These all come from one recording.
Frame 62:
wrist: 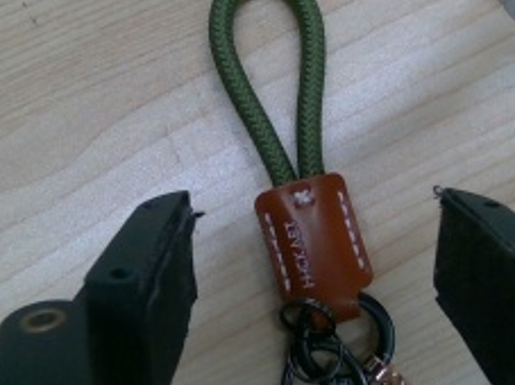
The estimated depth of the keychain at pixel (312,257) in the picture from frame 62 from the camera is 13 centimetres.
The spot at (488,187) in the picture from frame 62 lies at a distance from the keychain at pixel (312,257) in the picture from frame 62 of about 6 centimetres.
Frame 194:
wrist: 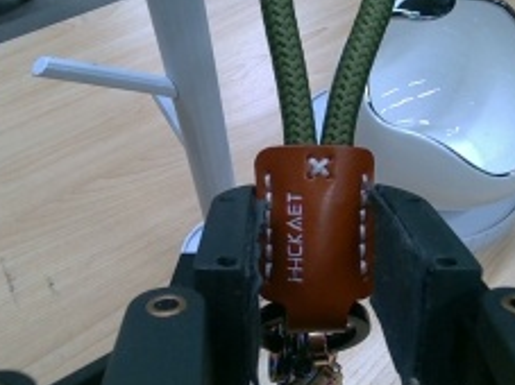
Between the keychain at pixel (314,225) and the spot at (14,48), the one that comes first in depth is the keychain at pixel (314,225).
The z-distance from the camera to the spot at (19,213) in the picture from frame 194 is 33 centimetres.
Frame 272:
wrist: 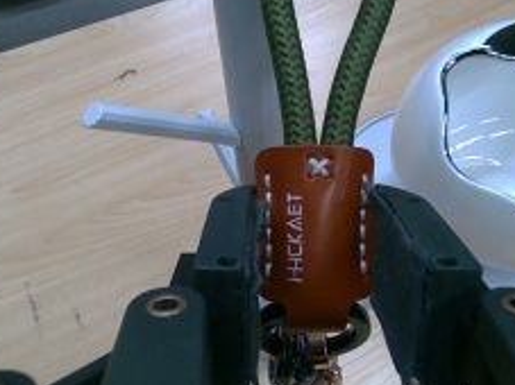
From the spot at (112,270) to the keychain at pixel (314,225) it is 23 centimetres.
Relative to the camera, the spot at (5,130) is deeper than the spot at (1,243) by 7 centimetres.
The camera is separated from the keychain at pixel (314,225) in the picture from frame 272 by 9 centimetres.
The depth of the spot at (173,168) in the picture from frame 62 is 14 centimetres.
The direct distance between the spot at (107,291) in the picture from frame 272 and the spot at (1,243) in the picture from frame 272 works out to 8 centimetres.
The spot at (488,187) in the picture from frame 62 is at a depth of 14 centimetres.
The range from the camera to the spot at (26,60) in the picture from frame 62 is 15 centimetres.
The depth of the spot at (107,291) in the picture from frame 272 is 28 centimetres.
